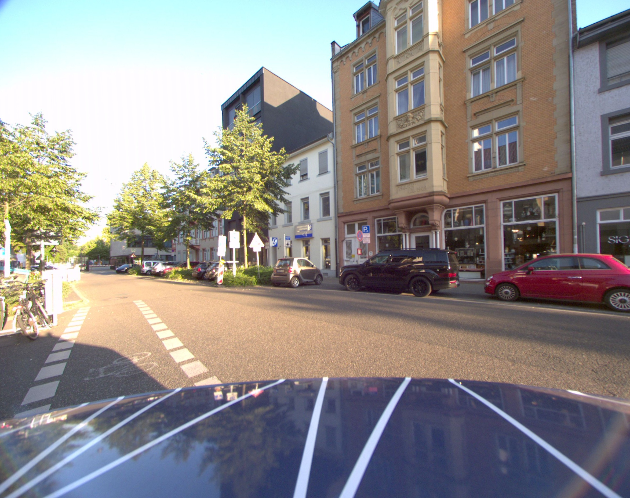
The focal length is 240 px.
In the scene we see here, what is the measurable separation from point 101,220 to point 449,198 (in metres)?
22.4

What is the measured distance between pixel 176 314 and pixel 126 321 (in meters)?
1.18

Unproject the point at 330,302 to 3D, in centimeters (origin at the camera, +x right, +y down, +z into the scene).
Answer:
(58, 189, 858)

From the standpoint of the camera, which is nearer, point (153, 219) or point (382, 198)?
point (382, 198)

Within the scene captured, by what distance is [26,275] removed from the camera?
14.0 meters

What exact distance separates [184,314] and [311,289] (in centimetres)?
615

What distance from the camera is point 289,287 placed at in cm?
1360

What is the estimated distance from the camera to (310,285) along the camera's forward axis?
1460 cm

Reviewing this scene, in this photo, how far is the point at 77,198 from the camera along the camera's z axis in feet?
56.8

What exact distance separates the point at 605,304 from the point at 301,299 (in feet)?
28.3

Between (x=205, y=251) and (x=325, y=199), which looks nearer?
(x=325, y=199)

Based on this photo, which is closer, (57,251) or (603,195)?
(603,195)

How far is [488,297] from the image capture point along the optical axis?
7765 millimetres

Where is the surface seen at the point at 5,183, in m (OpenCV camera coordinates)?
(-10.08, -2.12, 8.53)

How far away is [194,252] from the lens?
36.6 metres

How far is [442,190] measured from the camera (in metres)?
11.7

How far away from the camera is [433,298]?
29.5 ft

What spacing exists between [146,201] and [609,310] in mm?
42367

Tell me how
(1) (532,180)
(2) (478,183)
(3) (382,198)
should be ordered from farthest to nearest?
(3) (382,198) > (2) (478,183) > (1) (532,180)

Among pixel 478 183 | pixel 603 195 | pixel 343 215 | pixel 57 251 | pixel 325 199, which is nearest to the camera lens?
pixel 603 195

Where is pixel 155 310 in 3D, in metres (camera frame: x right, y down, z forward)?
(-5.20, 2.03, 8.20)

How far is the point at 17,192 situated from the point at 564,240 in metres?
20.8

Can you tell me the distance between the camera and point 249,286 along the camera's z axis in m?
13.8
